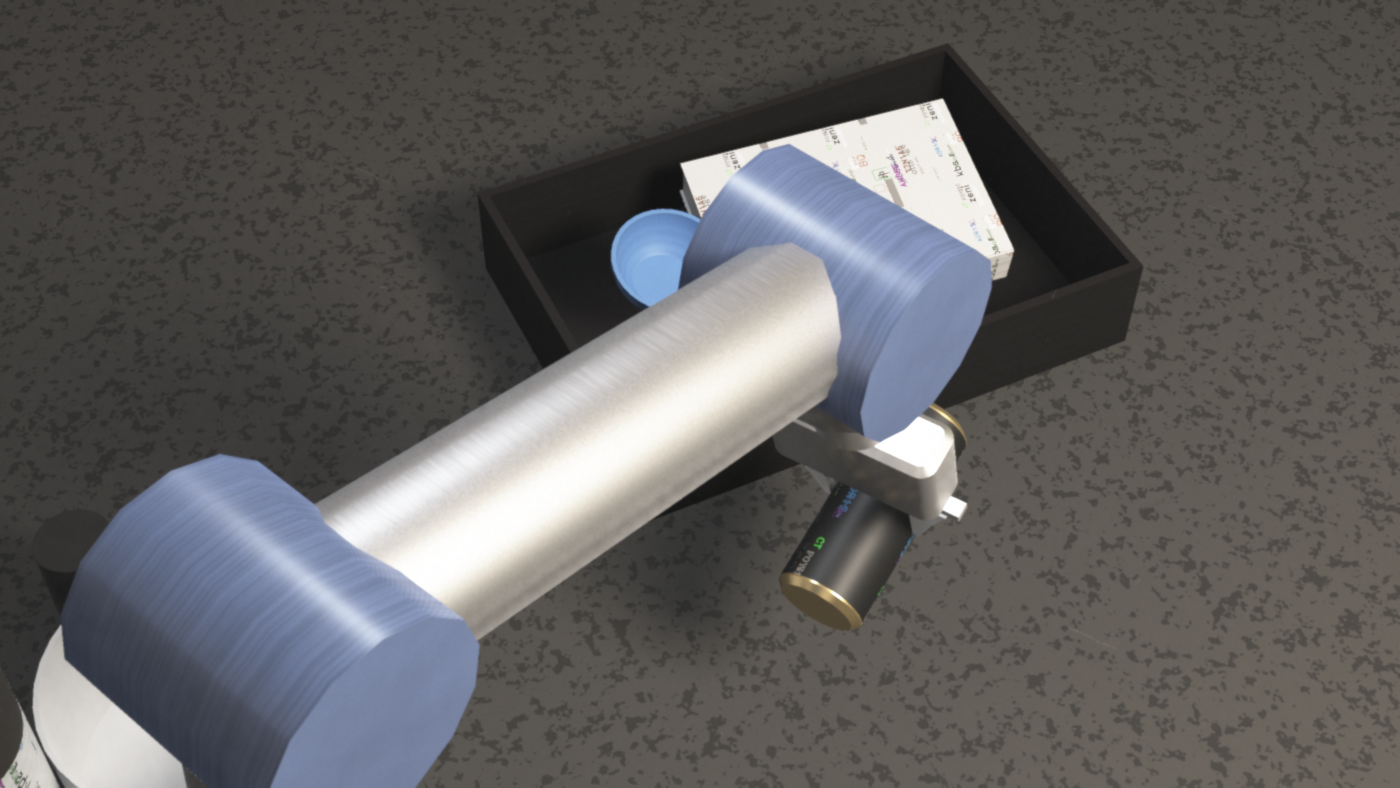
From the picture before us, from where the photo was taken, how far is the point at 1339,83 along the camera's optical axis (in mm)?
1563

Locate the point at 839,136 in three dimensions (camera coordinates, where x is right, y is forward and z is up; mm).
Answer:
(99, 1397, 183)

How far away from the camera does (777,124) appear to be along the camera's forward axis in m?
1.446

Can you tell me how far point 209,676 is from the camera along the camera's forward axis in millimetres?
648

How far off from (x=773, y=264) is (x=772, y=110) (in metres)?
0.594

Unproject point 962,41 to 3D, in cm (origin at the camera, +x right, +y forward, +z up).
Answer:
(21.3, 159.5, 28.7)

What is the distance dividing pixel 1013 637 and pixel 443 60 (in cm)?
68.2

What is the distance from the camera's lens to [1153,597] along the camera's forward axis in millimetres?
1239

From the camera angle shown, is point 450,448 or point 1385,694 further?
point 1385,694

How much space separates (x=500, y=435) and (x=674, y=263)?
2.028 ft

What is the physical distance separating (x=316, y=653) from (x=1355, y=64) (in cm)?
119.5

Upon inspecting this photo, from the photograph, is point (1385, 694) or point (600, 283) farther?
point (600, 283)

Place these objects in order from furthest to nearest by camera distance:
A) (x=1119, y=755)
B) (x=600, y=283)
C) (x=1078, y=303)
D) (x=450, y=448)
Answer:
1. (x=600, y=283)
2. (x=1078, y=303)
3. (x=1119, y=755)
4. (x=450, y=448)

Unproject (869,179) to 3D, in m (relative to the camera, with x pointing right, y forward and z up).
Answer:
(0.119, 1.380, 0.151)

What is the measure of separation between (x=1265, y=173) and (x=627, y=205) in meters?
0.488

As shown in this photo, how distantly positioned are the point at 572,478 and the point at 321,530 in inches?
4.18

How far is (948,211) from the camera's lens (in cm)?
136.8

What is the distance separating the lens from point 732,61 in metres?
1.578

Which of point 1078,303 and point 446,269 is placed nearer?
point 1078,303

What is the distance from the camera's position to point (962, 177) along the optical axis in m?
1.383

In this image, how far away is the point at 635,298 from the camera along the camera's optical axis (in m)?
1.303

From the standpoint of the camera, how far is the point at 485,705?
46.66 inches

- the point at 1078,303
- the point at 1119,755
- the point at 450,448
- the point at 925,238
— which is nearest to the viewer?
the point at 450,448
